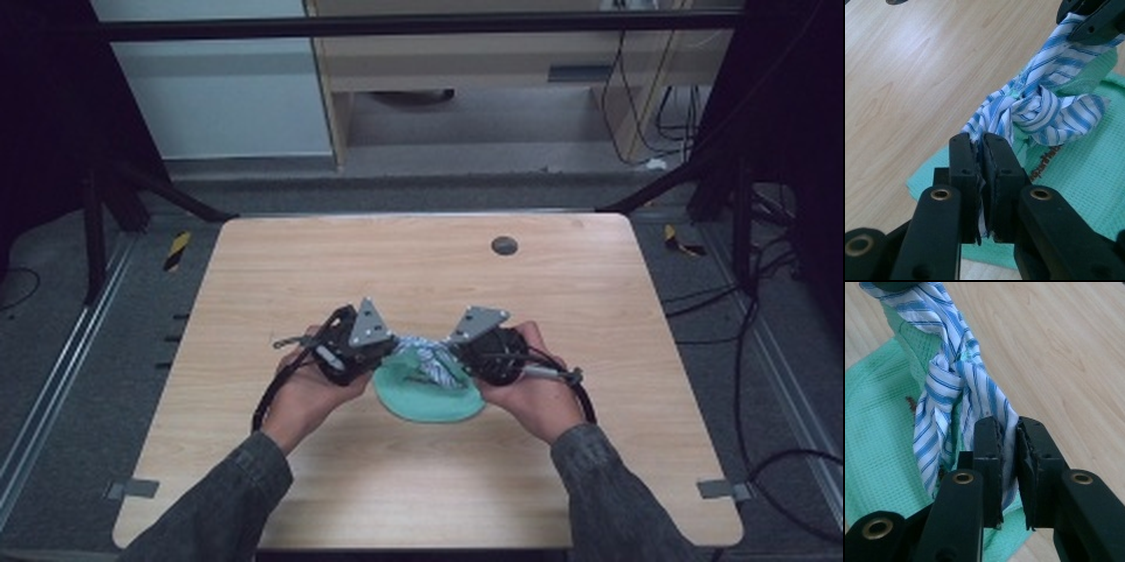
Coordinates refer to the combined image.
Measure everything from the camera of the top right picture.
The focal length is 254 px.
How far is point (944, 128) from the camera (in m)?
0.230
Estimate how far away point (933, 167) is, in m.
0.214
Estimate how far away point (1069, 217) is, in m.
0.060
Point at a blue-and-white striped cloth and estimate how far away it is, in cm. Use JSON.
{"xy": [1047, 105], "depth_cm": 13.0}
